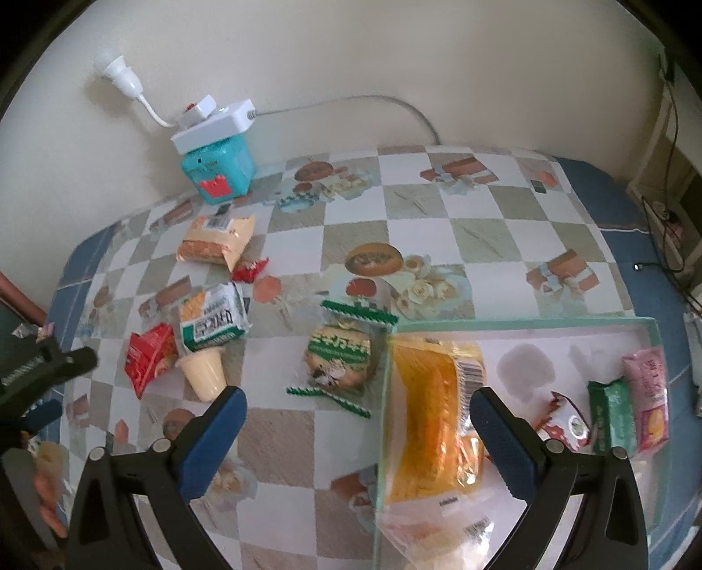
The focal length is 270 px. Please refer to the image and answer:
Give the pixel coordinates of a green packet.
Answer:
(612, 412)

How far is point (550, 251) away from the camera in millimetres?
228

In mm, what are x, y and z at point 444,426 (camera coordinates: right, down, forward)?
(49, 66, 135)

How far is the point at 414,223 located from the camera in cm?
26.2

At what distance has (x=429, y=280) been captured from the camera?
0.230 metres

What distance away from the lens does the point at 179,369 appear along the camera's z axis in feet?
0.719

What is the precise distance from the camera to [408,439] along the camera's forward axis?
15.4 centimetres

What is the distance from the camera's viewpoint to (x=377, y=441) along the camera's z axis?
0.576ft

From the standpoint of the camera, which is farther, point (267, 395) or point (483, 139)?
point (483, 139)

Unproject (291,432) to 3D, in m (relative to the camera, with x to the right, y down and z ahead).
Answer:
(-0.048, 0.093, 0.185)

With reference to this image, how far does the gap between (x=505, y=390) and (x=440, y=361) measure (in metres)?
0.073

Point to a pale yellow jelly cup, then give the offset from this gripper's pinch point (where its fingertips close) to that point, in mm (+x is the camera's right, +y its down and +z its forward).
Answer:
(204, 373), offset (-119, 14, 54)

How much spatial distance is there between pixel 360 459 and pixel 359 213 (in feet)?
0.770

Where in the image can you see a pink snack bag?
(650, 395)

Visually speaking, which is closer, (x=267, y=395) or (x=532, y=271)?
(x=267, y=395)

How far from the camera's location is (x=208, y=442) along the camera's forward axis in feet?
0.231

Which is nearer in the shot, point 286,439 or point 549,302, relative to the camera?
point 286,439

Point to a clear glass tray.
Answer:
(386, 395)

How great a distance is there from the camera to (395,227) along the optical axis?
26.2 cm

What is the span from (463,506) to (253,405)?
0.566ft

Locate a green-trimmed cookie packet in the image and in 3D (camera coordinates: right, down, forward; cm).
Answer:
(342, 362), at (-0.9, 3.7, 18.5)

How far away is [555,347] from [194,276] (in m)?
0.374

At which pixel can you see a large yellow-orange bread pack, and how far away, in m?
(432, 421), 0.140 m
